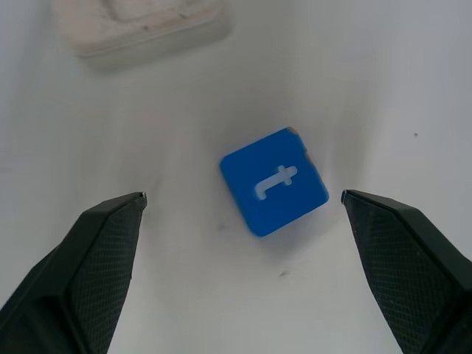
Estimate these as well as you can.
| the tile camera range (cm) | 11 |
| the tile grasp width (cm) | 3 |
